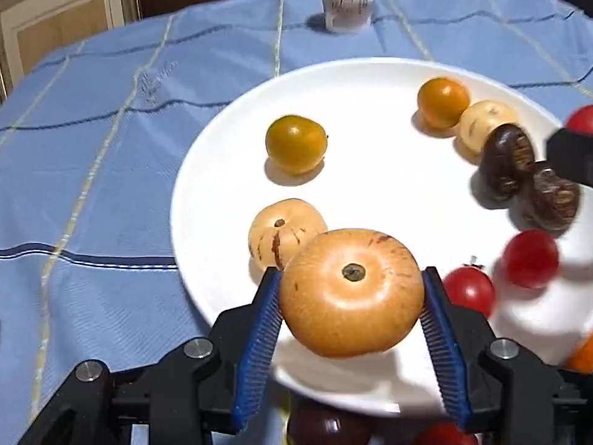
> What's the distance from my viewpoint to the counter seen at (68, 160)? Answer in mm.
264 mm.
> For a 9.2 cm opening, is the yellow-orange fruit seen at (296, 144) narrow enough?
Yes.
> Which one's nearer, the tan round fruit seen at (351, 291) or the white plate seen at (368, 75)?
The tan round fruit.
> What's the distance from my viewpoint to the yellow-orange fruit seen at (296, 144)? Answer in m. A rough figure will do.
0.22 m.
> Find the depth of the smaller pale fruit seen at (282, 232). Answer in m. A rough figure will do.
0.17 m.
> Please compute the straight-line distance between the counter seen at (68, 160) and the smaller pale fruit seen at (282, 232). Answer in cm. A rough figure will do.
24 cm.
